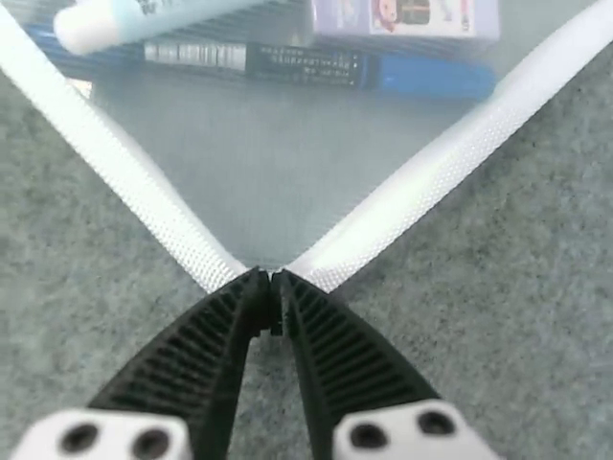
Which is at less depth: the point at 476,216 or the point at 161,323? point at 161,323
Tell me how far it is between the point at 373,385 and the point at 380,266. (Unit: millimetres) 58
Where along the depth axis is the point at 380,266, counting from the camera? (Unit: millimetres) 144
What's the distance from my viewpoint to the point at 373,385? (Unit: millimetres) 91
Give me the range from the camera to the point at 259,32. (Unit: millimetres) 137
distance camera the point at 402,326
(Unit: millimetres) 145
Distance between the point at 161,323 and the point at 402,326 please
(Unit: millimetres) 77
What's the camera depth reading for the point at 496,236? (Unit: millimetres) 152
